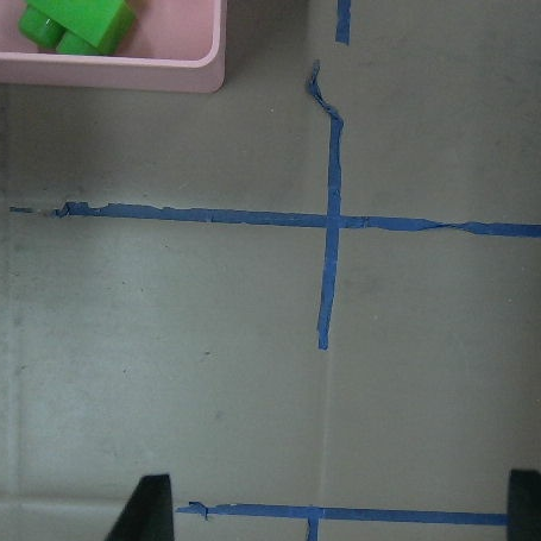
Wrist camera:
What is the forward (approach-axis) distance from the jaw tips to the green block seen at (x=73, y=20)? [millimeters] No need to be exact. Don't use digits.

Two hundred forty-five millimetres.

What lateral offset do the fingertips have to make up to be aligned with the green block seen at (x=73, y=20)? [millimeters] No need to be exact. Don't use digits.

One hundred sixty-seven millimetres to the left.

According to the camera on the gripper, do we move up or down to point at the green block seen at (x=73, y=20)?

Up.

